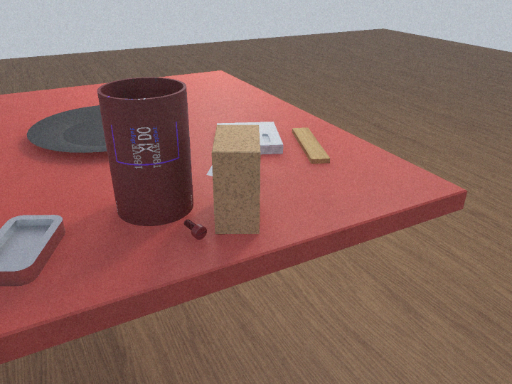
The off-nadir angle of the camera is 62 deg.
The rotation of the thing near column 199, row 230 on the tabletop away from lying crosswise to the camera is 50 deg.
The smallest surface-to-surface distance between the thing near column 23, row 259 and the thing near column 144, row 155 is 59 millimetres.
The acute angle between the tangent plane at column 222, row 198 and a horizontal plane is 90 deg.
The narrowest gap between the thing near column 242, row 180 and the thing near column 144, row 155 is 29 millimetres.
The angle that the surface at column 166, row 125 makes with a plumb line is 0 deg.
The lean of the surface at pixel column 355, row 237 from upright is 0 deg.
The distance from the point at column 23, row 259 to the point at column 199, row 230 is 168 millimetres.
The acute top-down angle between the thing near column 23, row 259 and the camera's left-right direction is 88 deg.
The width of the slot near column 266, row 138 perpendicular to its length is 10 millimetres.
